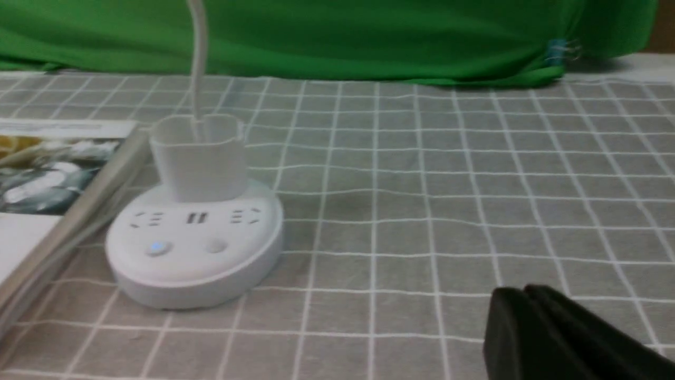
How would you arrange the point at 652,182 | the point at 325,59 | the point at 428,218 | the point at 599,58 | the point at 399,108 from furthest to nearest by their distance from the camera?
the point at 599,58, the point at 325,59, the point at 399,108, the point at 652,182, the point at 428,218

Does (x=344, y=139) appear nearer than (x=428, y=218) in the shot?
No

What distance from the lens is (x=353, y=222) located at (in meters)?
0.422

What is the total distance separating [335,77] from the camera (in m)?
0.635

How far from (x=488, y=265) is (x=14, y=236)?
0.360 meters

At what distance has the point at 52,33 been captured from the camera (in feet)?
2.052

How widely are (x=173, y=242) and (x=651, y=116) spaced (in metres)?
0.546

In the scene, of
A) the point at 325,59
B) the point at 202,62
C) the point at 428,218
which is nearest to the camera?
the point at 202,62

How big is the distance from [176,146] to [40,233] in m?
0.119

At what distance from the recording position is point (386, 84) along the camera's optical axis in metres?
0.629

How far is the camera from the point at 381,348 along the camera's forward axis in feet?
1.068

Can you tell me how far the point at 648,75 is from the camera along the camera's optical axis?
0.647m

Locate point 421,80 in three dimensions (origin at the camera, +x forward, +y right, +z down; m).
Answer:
(0.627, 0.097, -0.155)

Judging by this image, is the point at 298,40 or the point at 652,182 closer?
the point at 652,182

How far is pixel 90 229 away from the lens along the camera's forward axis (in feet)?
1.294

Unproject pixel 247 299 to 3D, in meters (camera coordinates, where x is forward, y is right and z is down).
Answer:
(0.356, -0.075, 0.075)

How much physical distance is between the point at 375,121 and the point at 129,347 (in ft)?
1.149

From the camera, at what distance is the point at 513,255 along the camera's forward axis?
39.3 cm

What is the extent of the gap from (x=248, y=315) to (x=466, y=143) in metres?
0.304

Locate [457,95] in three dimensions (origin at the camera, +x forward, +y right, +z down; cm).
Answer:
(60.7, 14.0, -13.1)

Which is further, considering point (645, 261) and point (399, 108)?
point (399, 108)

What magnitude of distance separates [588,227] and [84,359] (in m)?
0.405

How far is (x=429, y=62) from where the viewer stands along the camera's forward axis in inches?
24.62
